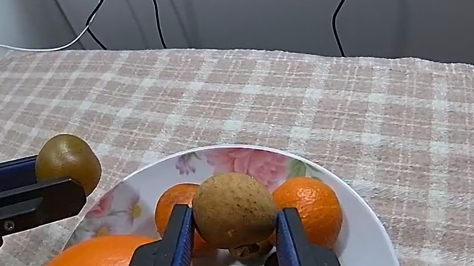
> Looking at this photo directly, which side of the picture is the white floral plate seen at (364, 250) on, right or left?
Right.
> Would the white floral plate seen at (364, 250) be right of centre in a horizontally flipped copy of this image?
No.
